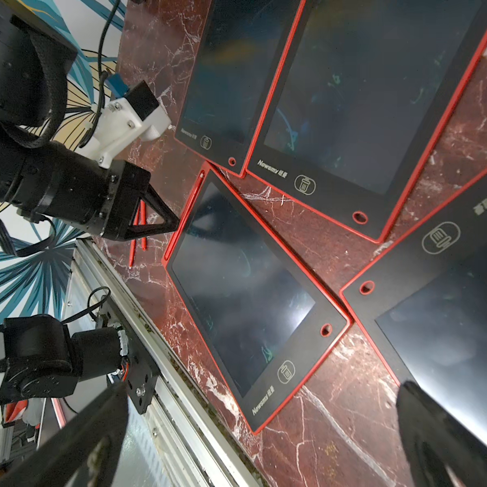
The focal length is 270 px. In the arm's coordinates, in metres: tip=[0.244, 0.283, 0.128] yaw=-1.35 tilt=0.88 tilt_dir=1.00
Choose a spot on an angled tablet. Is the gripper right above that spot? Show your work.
Angled tablet: at (271, 322)
Where the gripper would land: (373, 338)
Gap right in the image ≈ -0.088 m
Gap up in the image ≈ 0.000 m
Image right, in the arm's axes = (cos(yaw), sin(yaw)) = (cos(-1.35), sin(-1.35)) = (0.219, -0.976)
Image up, in the arm's axes = (-sin(yaw), cos(yaw)) = (0.976, 0.219)
Move = gap right * image right + gap up * image up = -0.088 * (0.219, -0.976) + 0.000 * (0.976, 0.219) = (-0.019, 0.086) m
Target = tip + move = (0.244, 0.283) + (-0.019, 0.086) = (0.225, 0.369) m
Distance to move = sqrt((-0.019)^2 + 0.086^2) = 0.088 m
Lined up (within 0.02 m)? 0.088 >= 0.02, so no
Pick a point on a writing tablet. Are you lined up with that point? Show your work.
Writing tablet: at (382, 59)
Where the gripper would land: (373, 338)
Gap right in the image ≈ 0.015 m
Gap up in the image ≈ 0.175 m
Image right, in the arm's axes = (cos(yaw), sin(yaw)) = (cos(-1.35), sin(-1.35)) = (0.219, -0.976)
Image up, in the arm's axes = (-sin(yaw), cos(yaw)) = (0.976, 0.219)
Move = gap right * image right + gap up * image up = 0.015 * (0.219, -0.976) + 0.175 * (0.976, 0.219) = (0.174, 0.024) m
Target = tip + move = (0.244, 0.283) + (0.174, 0.024) = (0.418, 0.307) m
Distance to move = sqrt(0.174^2 + 0.024^2) = 0.176 m
Lined up (within 0.02 m)? 0.176 >= 0.02, so no
